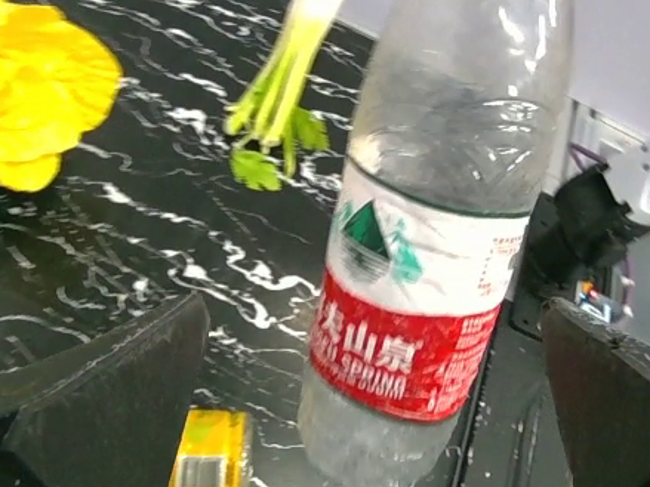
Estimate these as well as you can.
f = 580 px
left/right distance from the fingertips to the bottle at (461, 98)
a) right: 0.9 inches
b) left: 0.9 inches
a
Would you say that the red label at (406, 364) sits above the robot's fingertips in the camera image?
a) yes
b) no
b
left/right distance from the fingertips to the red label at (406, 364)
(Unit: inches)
Right: 0.4 inches.
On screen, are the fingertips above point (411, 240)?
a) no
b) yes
a
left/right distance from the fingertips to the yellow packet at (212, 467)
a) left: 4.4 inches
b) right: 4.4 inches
a
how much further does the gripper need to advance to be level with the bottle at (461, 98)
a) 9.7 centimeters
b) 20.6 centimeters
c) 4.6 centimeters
c
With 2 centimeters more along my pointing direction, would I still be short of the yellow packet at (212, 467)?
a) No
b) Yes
b
